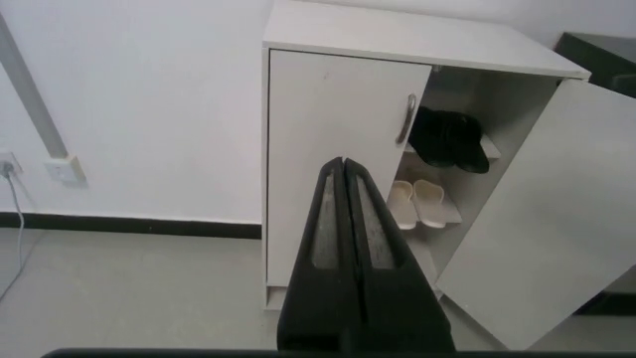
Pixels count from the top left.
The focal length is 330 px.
Give me the direct distance from the cream slippers at 417,202 to the spot at 168,19.
1) 25.0 centimetres 2) 43.3 centimetres 3) 75.1 centimetres 4) 130.0 centimetres
Answer:
3
What's the depth of the cream slippers at 417,202 in this frame?
1) 88.1 centimetres 2) 43.3 centimetres
Answer:
1
The spot at 135,56 — depth?
1) 113.9 centimetres 2) 76.1 centimetres 3) 170.6 centimetres 4) 255.5 centimetres
Answer:
2
